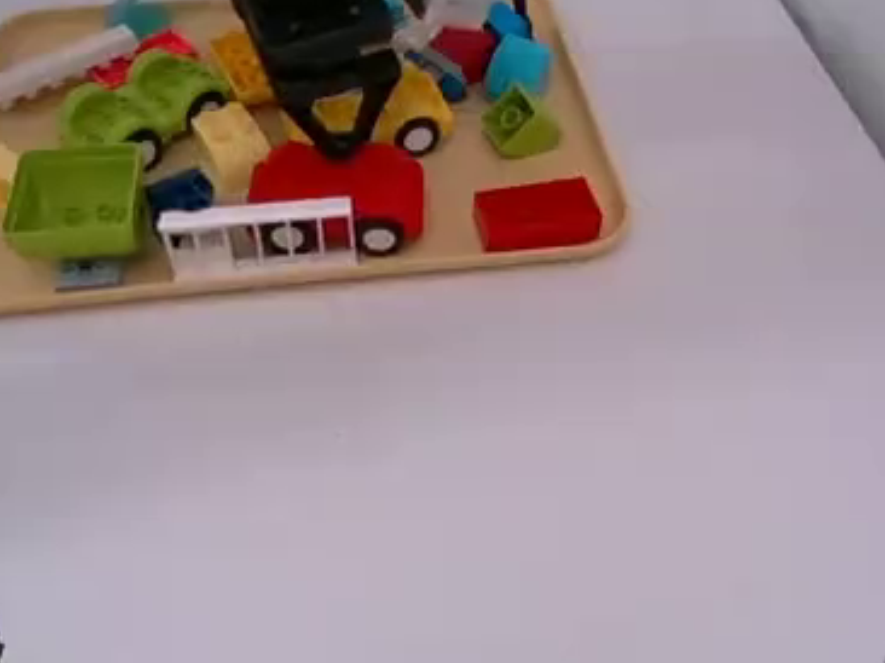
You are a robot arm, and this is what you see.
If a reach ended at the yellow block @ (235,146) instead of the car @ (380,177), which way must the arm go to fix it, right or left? Right.
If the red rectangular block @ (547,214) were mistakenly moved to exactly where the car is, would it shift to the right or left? Left.
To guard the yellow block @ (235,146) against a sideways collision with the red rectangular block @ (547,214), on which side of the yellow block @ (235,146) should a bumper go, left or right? Right.
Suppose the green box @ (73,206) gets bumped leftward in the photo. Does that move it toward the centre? No.
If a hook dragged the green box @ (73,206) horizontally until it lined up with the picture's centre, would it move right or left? Right.
